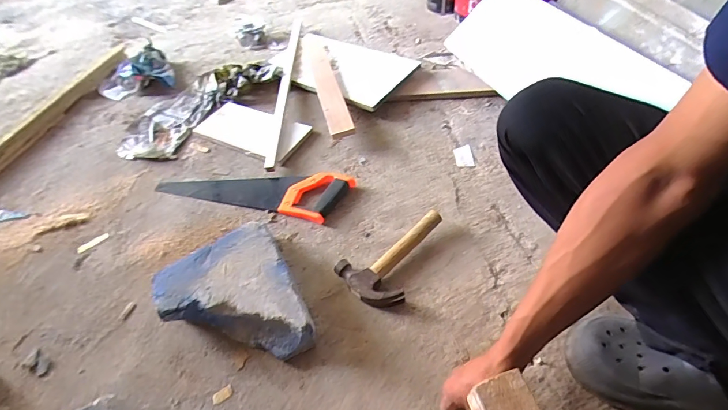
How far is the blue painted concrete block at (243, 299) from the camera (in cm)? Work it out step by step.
Endpoints: (225, 233), (288, 359)
True size ≈ 22.9 cm
Apparent size = √((288 − 225)² + (359 − 233)²) = 141 px
Focal length ≈ 390 px
Distance from the camera = focal length × true size / apparent size = 390 × 22.9 / 141 = 63.3 cm
